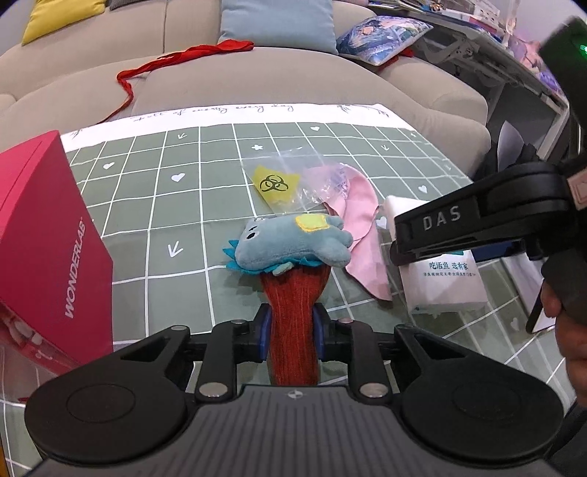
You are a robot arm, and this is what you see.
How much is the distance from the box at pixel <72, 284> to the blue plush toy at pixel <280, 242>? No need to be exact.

5 inches or so.

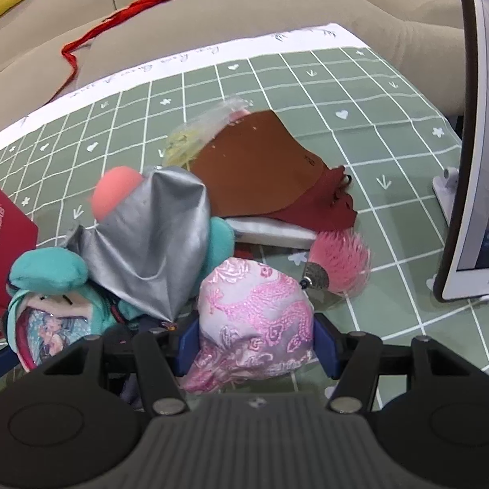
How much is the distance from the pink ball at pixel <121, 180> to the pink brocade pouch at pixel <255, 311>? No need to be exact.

6 inches or so.

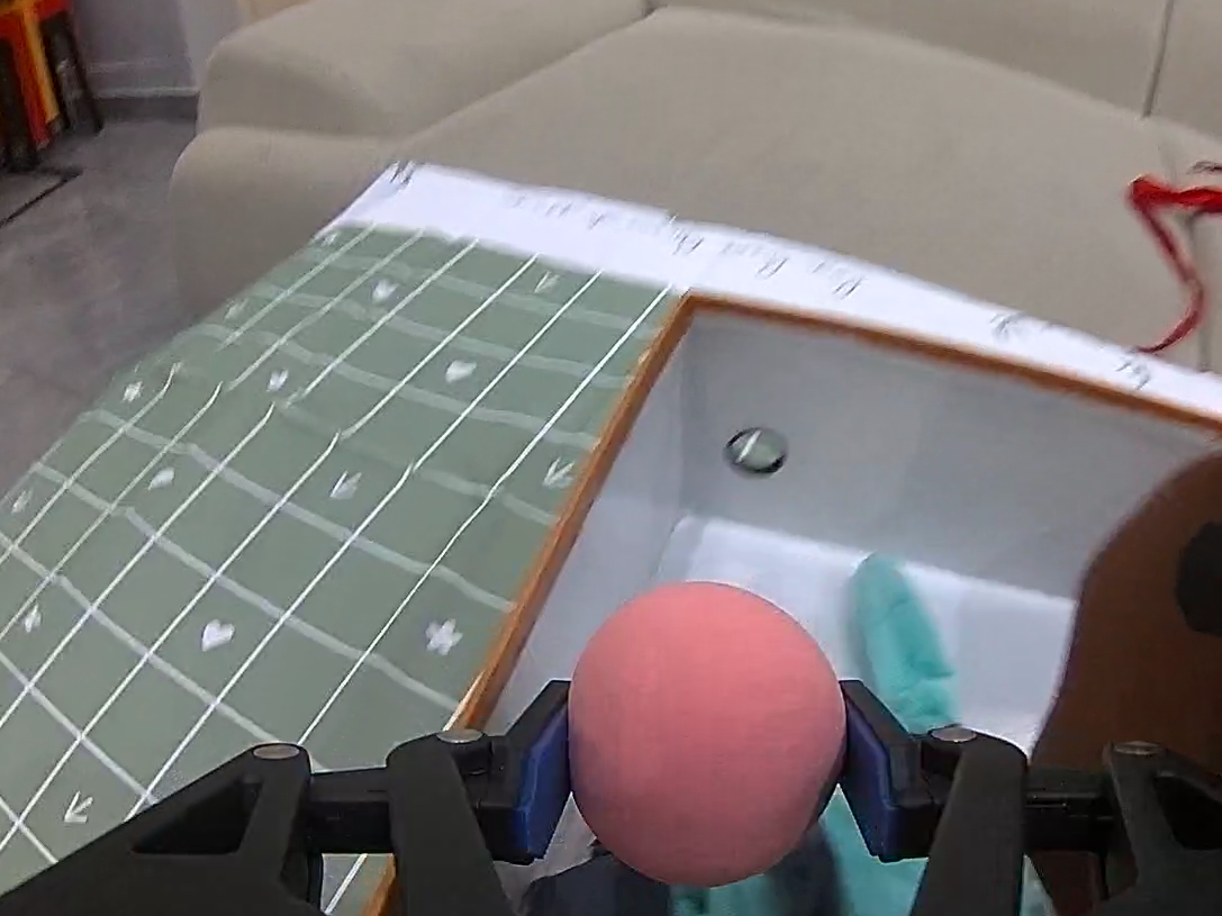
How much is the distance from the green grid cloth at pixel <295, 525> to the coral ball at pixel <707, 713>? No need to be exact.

12 inches or so.

